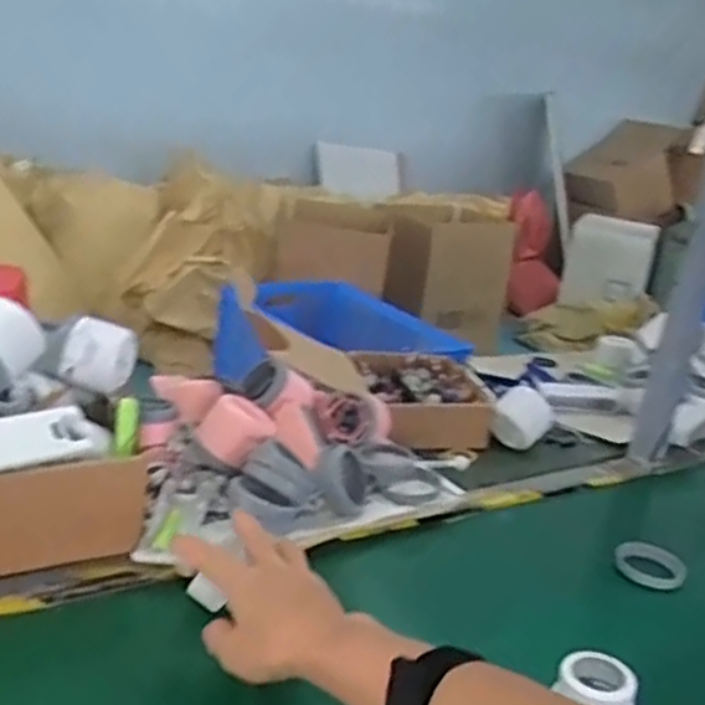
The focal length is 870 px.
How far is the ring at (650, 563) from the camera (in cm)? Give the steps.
Edge pixels: (613, 553), (685, 579)
Real span ≈ 6.9 cm
Apparent span = √((685 − 613)² + (579 − 553)²) = 77 px
Distance from the camera = focal length × real span ÷ apparent span = 870 × 6.9 ÷ 77 = 78.0 cm
